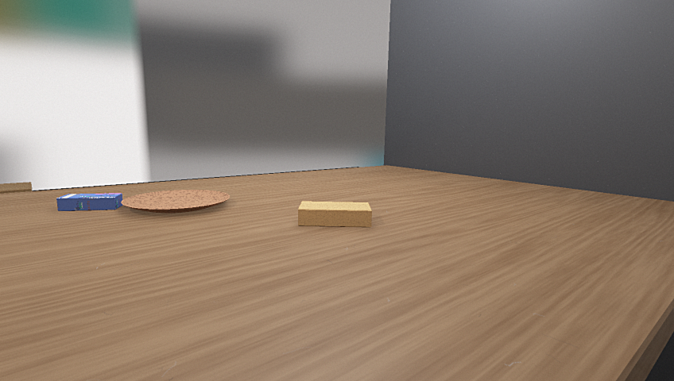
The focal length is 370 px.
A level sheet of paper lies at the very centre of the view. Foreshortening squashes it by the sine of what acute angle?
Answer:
10 degrees
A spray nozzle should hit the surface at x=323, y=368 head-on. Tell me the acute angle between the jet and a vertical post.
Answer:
0 degrees
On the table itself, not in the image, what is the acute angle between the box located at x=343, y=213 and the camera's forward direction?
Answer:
90 degrees
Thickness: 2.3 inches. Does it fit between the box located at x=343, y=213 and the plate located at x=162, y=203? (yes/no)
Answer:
yes
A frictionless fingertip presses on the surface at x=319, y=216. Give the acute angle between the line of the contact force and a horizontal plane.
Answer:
0 degrees
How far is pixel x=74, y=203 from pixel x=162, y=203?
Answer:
3.9 inches
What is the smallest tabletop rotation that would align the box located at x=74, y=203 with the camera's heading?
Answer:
78 degrees
